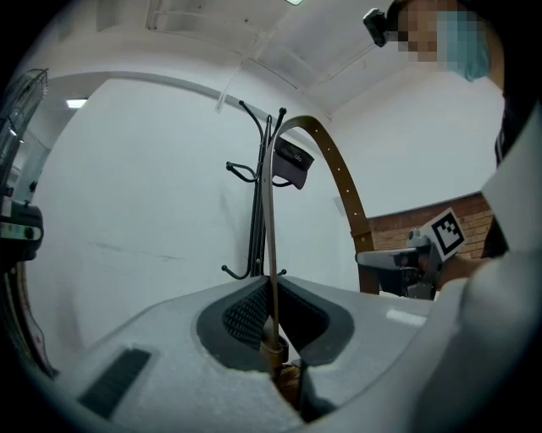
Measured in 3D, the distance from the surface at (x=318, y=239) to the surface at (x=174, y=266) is 982 mm.
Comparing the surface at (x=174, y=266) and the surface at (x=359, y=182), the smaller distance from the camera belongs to the surface at (x=174, y=266).
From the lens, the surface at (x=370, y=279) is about 178 mm away.
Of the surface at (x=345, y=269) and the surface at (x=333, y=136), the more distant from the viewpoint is the surface at (x=333, y=136).
